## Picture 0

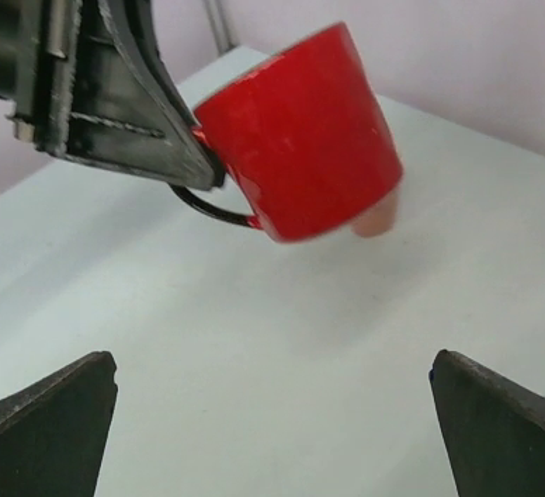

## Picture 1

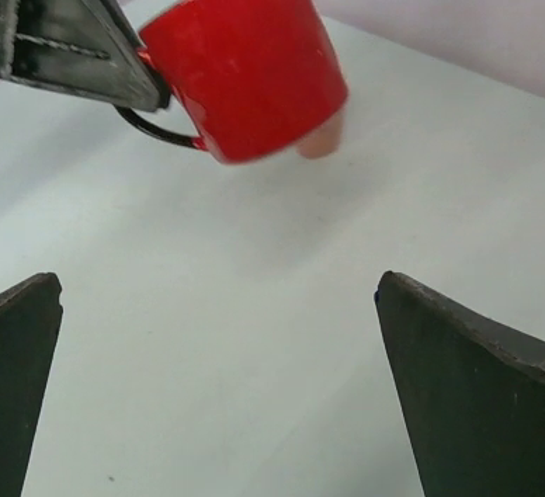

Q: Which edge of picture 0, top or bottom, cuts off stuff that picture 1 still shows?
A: Bottom.
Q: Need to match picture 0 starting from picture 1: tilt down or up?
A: Up.
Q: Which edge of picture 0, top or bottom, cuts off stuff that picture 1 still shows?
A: Bottom.
